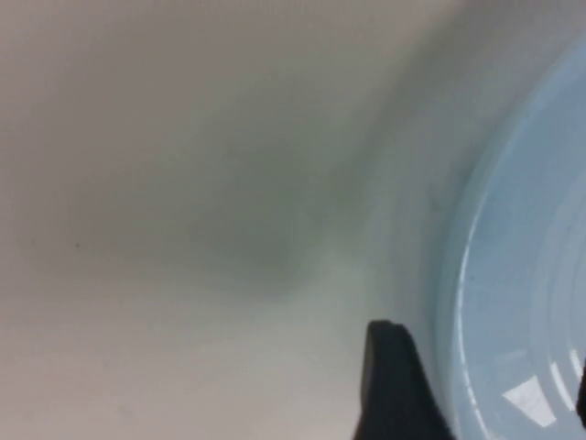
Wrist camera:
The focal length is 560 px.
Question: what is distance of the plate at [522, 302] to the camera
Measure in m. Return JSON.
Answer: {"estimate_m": 0.154}

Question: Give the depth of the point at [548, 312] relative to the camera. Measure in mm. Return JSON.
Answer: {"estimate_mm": 156}

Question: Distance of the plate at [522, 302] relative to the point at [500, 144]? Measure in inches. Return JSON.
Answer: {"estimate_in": 1.7}

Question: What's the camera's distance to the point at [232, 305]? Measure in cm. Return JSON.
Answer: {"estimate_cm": 13.7}

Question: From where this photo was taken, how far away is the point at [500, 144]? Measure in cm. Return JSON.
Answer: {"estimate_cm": 14.9}

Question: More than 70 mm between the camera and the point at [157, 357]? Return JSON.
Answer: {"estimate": true}

